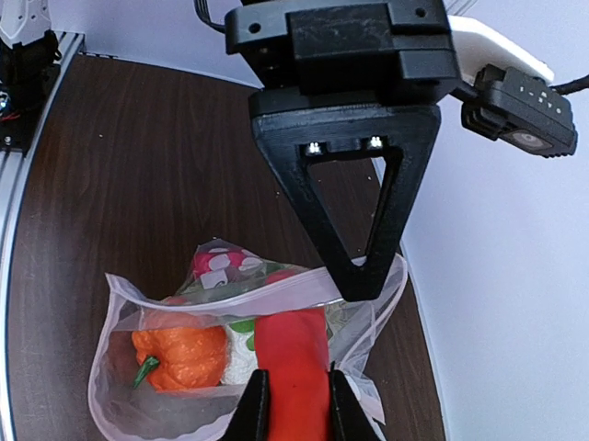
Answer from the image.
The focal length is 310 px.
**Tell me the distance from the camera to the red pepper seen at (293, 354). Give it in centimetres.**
9.2 centimetres

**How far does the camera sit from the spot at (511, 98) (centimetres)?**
9.5 centimetres

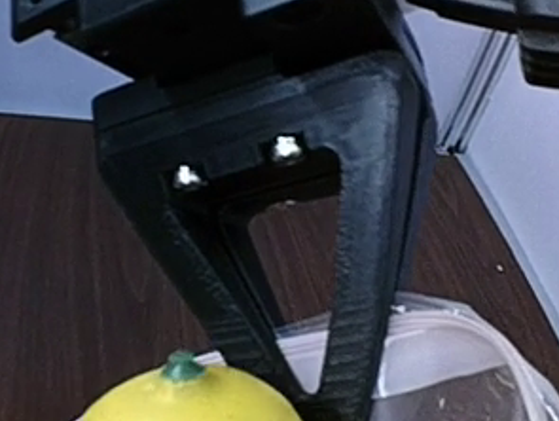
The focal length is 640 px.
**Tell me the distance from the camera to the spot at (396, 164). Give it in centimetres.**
11.5 centimetres

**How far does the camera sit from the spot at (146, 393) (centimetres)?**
9.0 centimetres

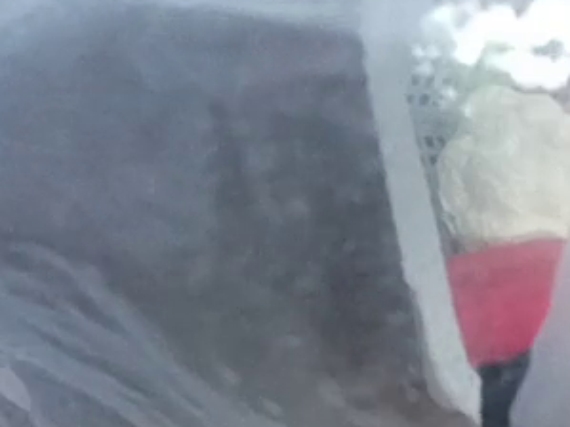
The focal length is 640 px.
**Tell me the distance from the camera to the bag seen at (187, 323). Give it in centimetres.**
32.4 centimetres

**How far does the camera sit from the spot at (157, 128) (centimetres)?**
38.6 centimetres

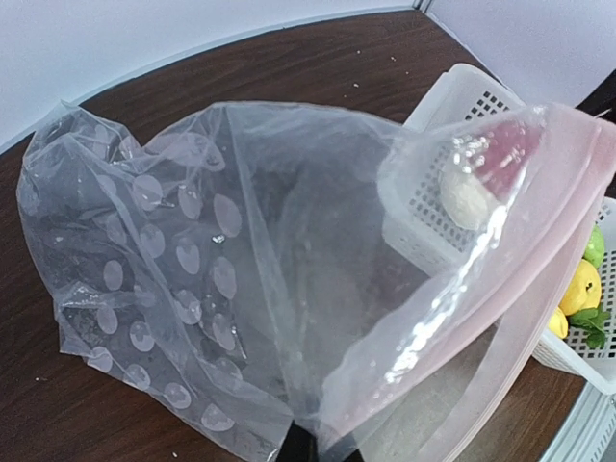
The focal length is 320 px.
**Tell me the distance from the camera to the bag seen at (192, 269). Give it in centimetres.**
28.6 centimetres

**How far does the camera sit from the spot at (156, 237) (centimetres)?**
28.9 centimetres

